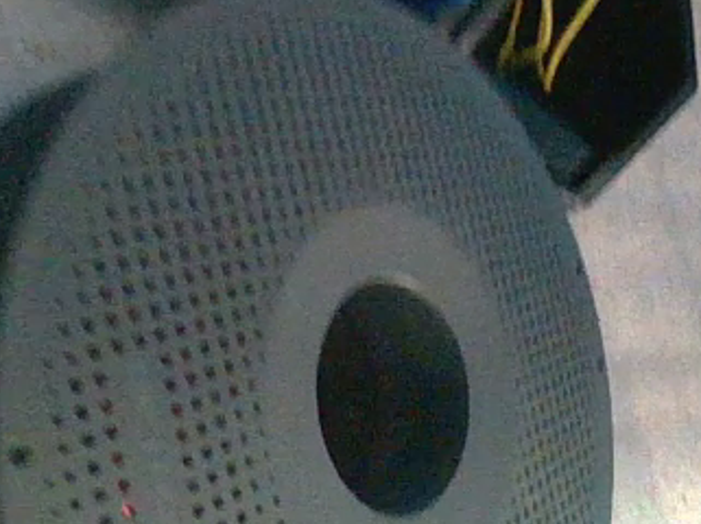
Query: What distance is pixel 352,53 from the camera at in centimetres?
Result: 20.2
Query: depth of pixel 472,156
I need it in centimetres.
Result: 23.4
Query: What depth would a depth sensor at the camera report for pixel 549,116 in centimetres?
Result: 33.4
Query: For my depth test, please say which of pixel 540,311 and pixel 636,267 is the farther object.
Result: pixel 636,267
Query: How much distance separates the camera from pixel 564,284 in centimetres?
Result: 26.2
